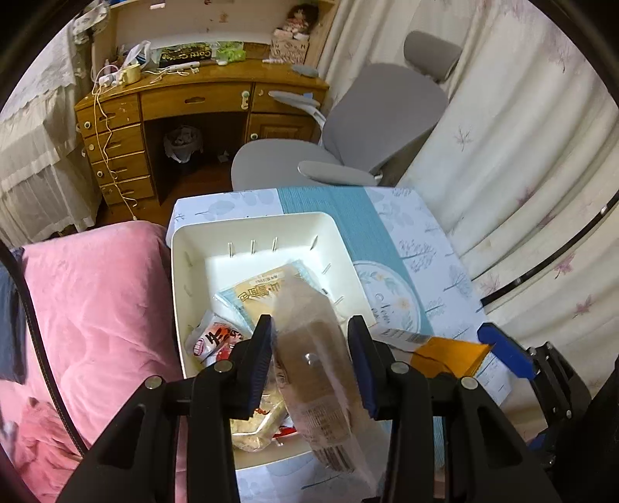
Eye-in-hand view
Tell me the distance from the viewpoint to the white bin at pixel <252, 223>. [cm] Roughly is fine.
around 35cm
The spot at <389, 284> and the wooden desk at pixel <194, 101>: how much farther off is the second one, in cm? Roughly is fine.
around 29cm
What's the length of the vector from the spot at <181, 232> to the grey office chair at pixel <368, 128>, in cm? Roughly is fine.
around 71cm
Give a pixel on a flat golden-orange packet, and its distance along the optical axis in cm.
<449, 356>, 13cm
